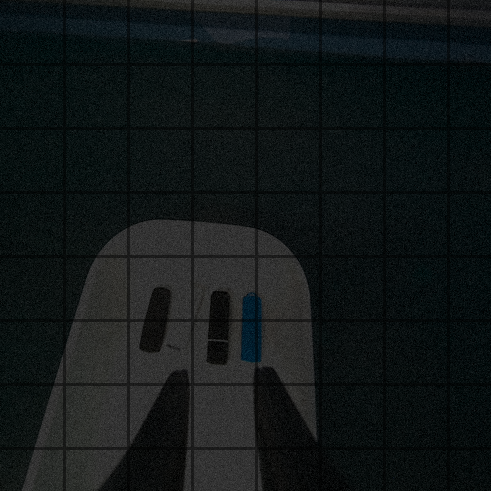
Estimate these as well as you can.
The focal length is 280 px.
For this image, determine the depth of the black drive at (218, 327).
0.248 m
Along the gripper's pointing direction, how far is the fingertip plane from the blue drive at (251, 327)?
0.127 m
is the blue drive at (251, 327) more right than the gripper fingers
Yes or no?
Yes
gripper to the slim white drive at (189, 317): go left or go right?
Left
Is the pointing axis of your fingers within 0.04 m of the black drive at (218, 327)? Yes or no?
No
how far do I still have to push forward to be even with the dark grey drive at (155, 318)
0.130 m
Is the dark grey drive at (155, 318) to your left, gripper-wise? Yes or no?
Yes
